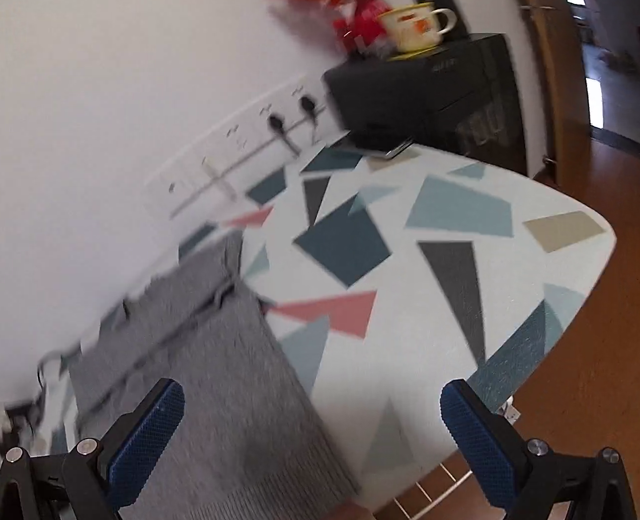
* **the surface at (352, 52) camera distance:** 467 millimetres
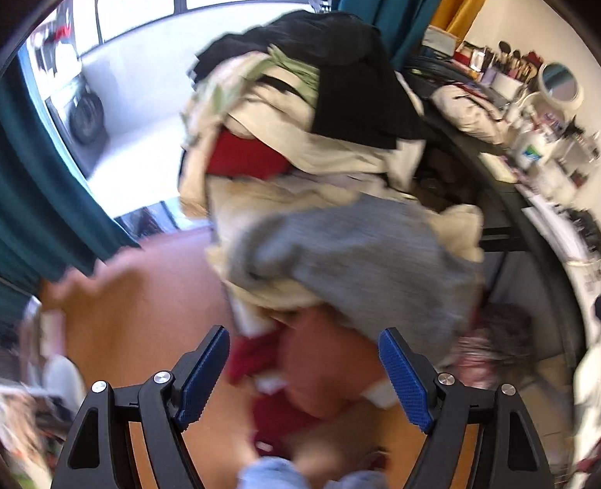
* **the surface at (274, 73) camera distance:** 366 millimetres
